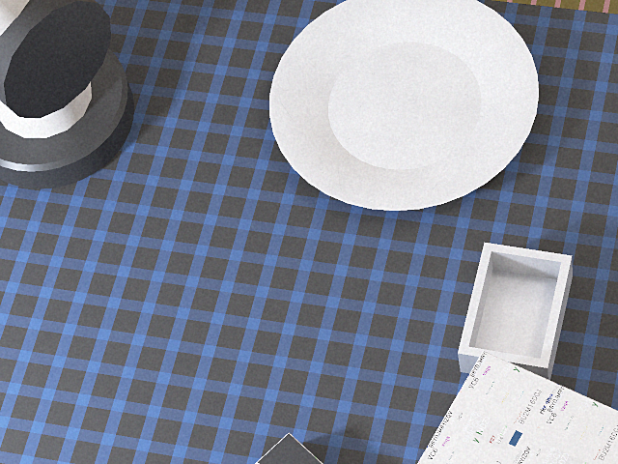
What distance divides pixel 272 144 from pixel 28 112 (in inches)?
8.31

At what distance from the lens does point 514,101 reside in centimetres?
164.2

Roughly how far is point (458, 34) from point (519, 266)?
0.761 feet

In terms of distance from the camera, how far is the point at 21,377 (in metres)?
1.586

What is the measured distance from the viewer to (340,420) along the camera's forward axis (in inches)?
60.29

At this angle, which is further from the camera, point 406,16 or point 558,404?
point 406,16

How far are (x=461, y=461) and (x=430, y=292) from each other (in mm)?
186

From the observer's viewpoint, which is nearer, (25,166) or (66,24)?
(66,24)

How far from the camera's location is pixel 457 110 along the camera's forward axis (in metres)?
1.656

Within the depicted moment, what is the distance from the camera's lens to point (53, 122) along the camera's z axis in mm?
1644

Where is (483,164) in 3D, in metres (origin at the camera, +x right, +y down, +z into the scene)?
(0.139, -0.054, 1.614)

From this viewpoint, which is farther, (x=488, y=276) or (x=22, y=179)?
(x=22, y=179)

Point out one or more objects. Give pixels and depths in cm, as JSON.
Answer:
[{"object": "plate", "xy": [404, 101], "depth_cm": 166.8}]

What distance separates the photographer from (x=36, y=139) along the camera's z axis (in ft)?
5.439

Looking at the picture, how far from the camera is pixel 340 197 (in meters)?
1.611

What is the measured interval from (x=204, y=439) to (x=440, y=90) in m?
0.357

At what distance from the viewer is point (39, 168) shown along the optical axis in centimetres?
164.6

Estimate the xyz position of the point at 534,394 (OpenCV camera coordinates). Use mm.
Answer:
(162, 117, 1451)
